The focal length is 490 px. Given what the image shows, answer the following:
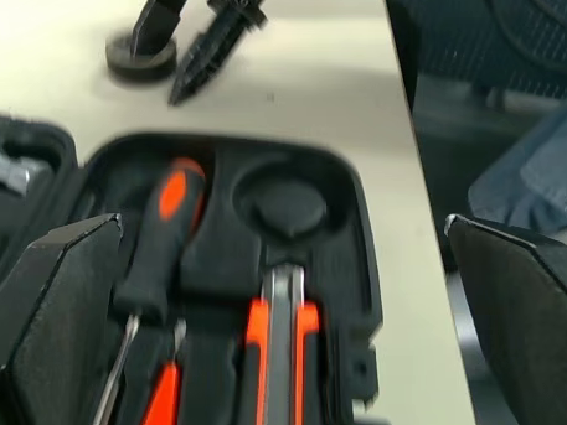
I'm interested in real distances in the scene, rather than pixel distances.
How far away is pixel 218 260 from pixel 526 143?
0.583 metres

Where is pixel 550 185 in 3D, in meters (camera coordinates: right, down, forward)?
(0.325, -0.034, 0.619)

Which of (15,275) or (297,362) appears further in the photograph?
(297,362)

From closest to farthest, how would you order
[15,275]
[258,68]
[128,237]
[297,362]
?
[15,275] → [297,362] → [128,237] → [258,68]

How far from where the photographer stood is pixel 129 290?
196 mm

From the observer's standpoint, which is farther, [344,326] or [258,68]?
[258,68]

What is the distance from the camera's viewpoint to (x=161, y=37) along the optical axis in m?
0.326

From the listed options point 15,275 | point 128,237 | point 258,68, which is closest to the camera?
point 15,275

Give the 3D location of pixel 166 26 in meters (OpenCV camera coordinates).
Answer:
(-0.078, -0.126, 0.323)

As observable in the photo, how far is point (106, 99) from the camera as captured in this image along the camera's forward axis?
1.002ft

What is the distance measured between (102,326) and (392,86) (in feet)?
0.965

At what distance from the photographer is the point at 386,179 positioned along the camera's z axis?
277mm

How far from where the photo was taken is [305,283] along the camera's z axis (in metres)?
0.212

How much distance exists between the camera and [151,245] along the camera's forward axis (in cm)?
21.3

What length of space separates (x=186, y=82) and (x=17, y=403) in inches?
10.74

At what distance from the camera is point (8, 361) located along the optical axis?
0.056 metres

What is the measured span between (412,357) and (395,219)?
0.247ft

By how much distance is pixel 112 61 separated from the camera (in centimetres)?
31.9

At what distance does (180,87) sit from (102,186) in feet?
0.324

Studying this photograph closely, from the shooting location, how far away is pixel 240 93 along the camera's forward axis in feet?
1.052

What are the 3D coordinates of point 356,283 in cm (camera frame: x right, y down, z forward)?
(3.0, 3.0, 20.8)

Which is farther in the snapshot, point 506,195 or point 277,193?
point 506,195

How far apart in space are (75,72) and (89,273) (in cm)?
28.6
